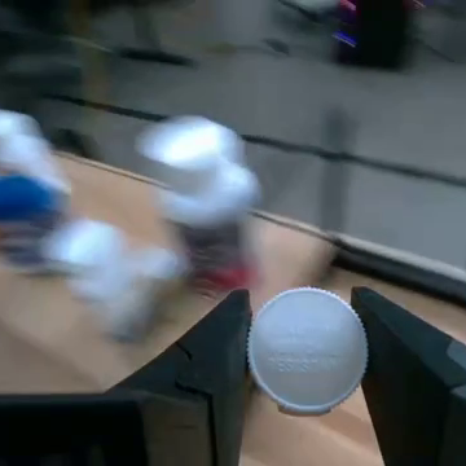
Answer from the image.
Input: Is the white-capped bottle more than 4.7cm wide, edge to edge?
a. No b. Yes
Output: a
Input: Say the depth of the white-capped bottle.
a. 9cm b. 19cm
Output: a
